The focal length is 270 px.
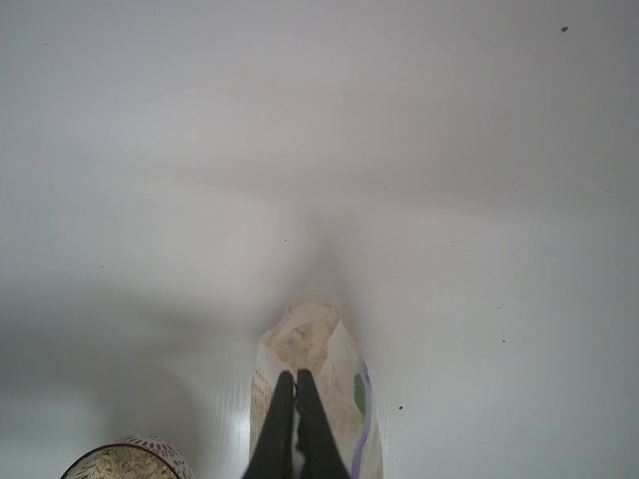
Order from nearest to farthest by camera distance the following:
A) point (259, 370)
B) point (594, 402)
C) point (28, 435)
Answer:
1. point (259, 370)
2. point (28, 435)
3. point (594, 402)

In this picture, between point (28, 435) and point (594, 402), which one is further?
point (594, 402)

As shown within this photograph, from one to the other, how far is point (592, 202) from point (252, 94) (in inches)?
14.79

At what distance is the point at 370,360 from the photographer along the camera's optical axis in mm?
269

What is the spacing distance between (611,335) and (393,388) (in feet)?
0.756

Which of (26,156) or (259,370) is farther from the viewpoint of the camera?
(26,156)

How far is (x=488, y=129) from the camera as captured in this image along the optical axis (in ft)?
0.987

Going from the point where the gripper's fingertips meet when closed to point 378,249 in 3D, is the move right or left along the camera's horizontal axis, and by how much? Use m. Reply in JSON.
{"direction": "right", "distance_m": 0.064}

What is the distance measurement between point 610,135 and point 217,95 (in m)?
0.427

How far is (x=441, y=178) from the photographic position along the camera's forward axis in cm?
29.0

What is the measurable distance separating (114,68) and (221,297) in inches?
9.70

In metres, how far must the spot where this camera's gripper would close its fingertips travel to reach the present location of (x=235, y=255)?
0.184

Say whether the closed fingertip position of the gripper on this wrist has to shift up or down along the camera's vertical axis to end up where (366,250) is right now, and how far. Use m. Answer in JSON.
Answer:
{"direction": "up", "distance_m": 0.039}

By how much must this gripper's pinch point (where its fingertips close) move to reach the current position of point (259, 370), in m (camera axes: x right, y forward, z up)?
(-0.024, 0.040, -0.013)

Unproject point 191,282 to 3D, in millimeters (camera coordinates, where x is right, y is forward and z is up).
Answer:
(-125, 253, -39)

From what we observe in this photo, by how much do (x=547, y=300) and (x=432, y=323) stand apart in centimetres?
12.3

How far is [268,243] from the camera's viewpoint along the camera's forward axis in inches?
10.37

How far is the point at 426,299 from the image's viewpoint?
279 millimetres

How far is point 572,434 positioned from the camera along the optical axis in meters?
0.287

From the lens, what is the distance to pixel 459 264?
28.5cm

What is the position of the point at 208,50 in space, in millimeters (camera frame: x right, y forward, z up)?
(-117, 272, 185)

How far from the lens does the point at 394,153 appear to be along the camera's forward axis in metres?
0.286

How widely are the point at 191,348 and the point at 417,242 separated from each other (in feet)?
0.798

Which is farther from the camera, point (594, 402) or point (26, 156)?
point (594, 402)

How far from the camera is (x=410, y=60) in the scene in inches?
11.68

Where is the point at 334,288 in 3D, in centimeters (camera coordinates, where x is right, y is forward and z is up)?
(1.3, 26.8, -4.5)

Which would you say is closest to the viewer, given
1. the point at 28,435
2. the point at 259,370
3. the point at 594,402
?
the point at 259,370
